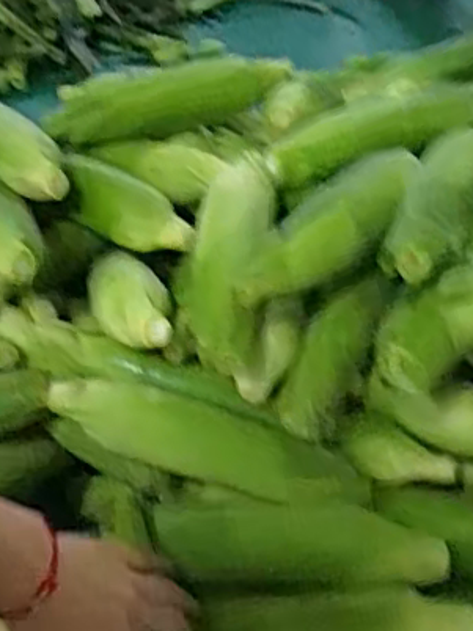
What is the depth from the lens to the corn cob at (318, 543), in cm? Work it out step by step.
Edges: (159, 545), (446, 545)
Real size across the line of sight ≈ 20.6 cm
Apparent size = 446 - 159 = 287 px
Focal length ≈ 890 px
Distance = focal length * real size / apparent size = 890 * 20.6 / 287 = 63.9 cm
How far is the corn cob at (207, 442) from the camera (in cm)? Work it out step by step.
Edges: (48, 391), (370, 499)
Real size across the line of sight ≈ 24.7 cm
Apparent size = sqrt((370 - 48)^2 + (499 - 391)^2) = 340 px
Distance = focal length * real size / apparent size = 890 * 24.7 / 340 = 64.7 cm
